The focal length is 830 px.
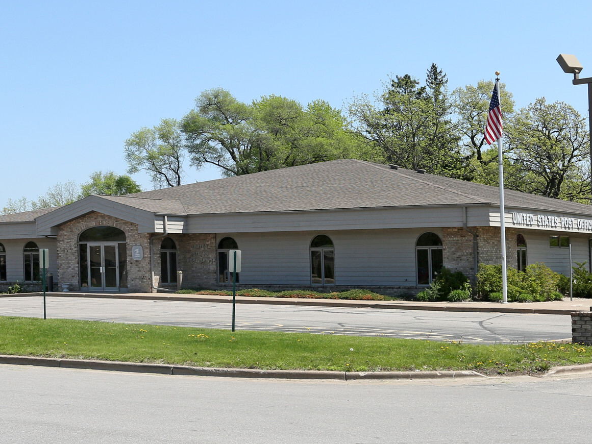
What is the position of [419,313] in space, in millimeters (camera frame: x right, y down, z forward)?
(3985, 2930, 26343)

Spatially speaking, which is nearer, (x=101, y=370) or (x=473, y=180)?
(x=101, y=370)

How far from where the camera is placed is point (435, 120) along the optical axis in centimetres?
6362

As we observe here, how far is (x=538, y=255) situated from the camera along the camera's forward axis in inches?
1370

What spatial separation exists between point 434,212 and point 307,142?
4233cm

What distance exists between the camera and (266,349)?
15044mm

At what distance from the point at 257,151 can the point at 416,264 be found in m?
44.8

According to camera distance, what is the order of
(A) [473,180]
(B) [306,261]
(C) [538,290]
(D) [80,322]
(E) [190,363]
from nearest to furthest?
1. (E) [190,363]
2. (D) [80,322]
3. (C) [538,290]
4. (B) [306,261]
5. (A) [473,180]

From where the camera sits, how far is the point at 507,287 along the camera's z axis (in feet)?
97.9

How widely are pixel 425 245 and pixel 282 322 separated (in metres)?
12.4

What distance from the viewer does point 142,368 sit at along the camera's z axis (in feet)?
45.1

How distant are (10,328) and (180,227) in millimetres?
18897

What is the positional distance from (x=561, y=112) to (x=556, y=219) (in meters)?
31.4

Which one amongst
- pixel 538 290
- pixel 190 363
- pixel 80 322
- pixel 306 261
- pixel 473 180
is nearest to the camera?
pixel 190 363

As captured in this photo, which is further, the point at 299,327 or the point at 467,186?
the point at 467,186

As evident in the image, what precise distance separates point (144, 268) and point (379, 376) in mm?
26122

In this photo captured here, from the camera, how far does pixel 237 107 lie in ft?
260

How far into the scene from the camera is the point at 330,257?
116 feet

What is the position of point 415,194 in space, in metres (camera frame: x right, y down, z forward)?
(4.98, -1.15, 34.16)

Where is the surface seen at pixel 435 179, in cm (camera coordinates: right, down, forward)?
(689, -211, 4068)

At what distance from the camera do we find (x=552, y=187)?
208 feet

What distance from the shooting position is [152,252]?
123 ft
